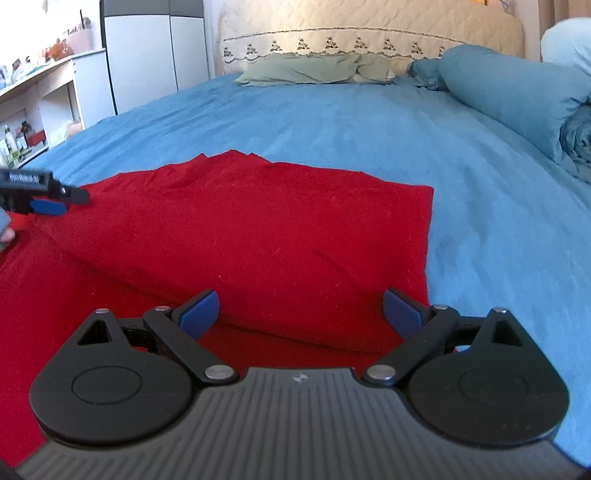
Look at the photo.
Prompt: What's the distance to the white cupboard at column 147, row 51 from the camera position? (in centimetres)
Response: Around 99.4 centimetres.

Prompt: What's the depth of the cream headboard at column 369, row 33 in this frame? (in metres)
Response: Around 1.155 metres.

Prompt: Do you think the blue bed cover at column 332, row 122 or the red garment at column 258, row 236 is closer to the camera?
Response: The red garment.

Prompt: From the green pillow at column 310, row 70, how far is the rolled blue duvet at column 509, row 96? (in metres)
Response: Around 0.831 metres.

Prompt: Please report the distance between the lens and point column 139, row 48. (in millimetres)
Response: Around 933 millimetres.

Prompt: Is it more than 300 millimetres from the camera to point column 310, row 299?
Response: No.

